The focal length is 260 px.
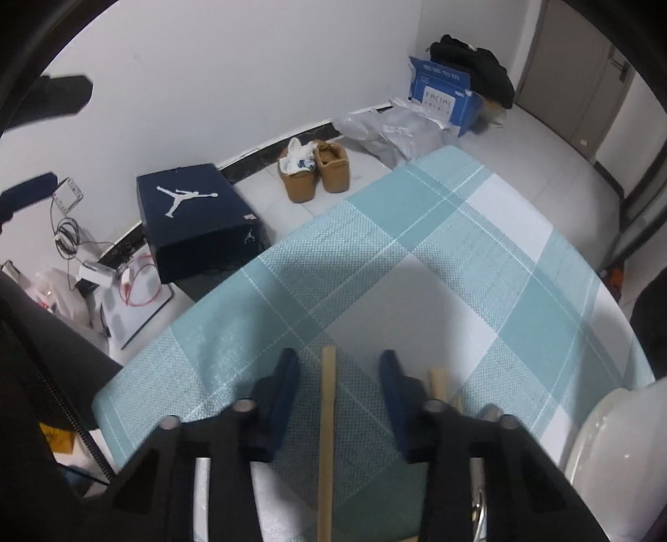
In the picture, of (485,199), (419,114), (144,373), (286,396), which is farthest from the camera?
(419,114)

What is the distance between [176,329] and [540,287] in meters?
0.24

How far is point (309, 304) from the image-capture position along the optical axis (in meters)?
0.14

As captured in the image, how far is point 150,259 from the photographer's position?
2.010ft

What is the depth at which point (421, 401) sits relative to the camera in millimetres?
83

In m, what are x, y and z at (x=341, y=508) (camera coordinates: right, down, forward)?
(0.000, 0.106, 0.090)

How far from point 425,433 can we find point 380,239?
0.373 feet

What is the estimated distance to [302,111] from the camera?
71.8 centimetres

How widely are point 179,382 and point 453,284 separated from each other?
0.17 metres

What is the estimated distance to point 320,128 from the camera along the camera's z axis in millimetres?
807

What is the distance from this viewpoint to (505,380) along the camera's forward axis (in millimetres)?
116

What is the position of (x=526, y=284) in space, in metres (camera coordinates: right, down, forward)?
(0.127, -0.002, 0.142)

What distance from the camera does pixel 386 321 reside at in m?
0.13

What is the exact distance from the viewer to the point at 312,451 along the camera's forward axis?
4.08 inches

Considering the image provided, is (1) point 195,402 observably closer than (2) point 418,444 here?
No

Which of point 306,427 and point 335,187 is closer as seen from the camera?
point 306,427

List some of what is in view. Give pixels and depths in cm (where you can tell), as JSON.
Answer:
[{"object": "teal checked tablecloth", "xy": [417, 259], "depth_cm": 14.8}, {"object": "metal utensil", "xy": [479, 500]}, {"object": "wooden chopstick", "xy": [327, 417], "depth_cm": 10.9}]

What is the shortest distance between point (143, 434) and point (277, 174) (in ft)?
2.75
